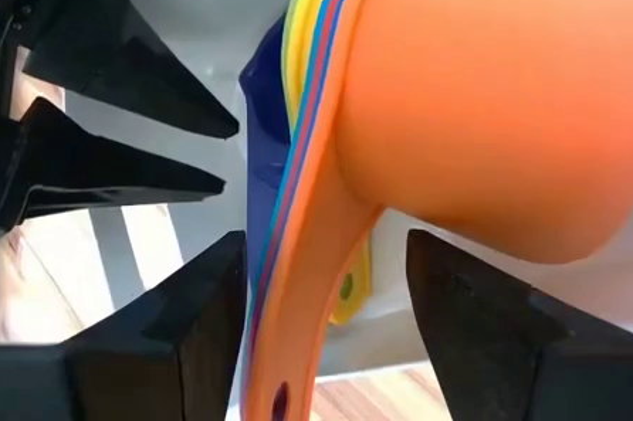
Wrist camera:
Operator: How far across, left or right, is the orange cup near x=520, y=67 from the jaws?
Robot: 0.026 meters right
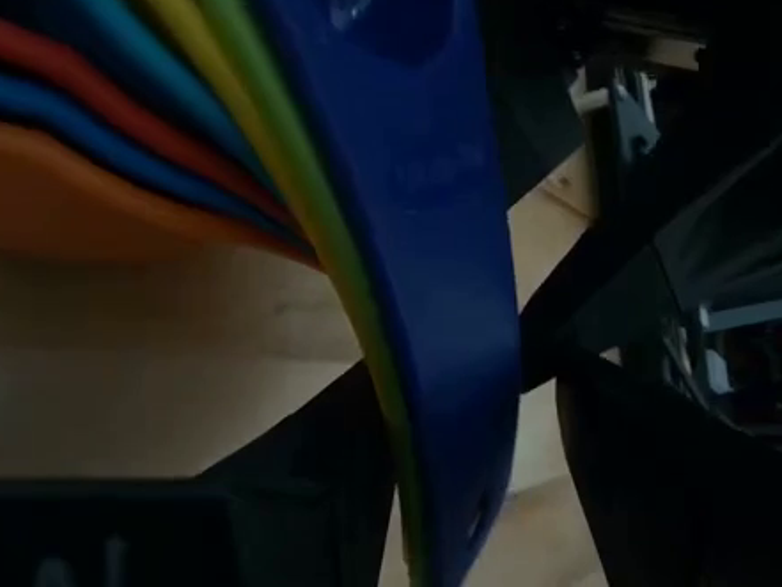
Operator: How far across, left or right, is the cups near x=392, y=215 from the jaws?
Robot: 0.015 meters left
